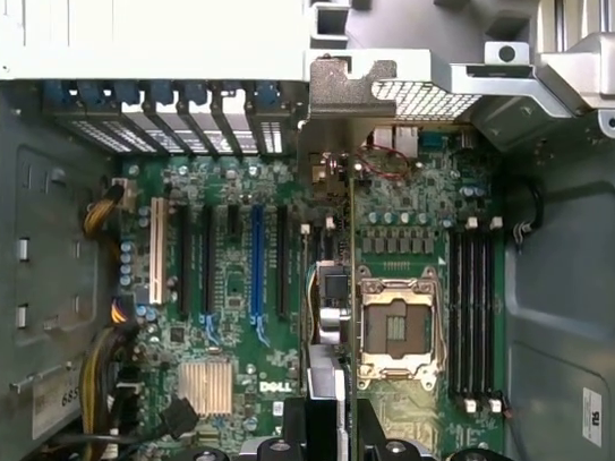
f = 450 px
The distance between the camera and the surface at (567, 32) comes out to 0.411 m.
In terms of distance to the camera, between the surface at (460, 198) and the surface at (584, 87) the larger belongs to the surface at (460, 198).
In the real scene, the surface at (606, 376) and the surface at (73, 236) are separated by 0.346 m, point to point.
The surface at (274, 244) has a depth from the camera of 0.373 m.
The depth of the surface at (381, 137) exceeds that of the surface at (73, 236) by 0.048 m.
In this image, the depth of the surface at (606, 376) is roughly 0.251 m.
